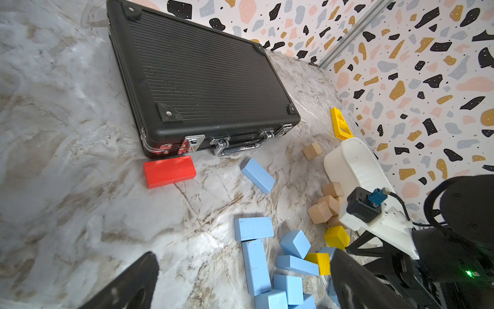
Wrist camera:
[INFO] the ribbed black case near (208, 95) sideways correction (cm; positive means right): -5.1
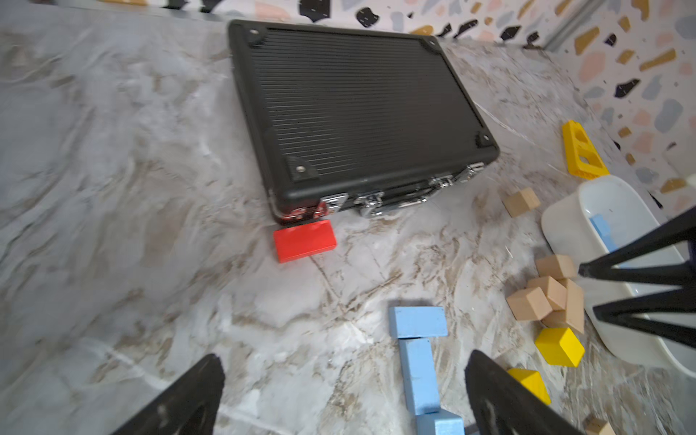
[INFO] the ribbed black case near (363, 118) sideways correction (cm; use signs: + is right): 2.1
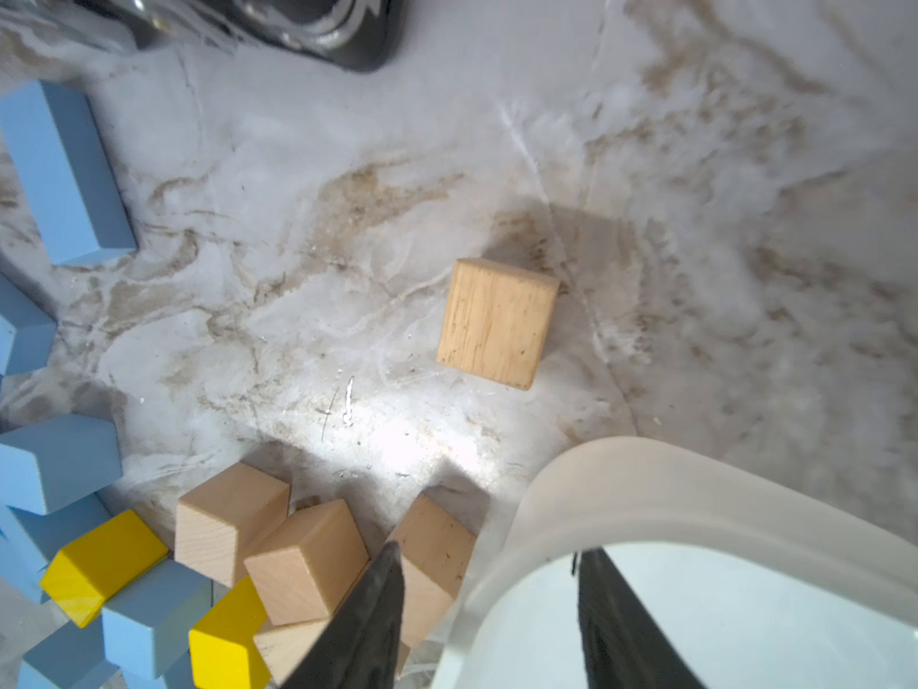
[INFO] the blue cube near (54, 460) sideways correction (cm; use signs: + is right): -19.5
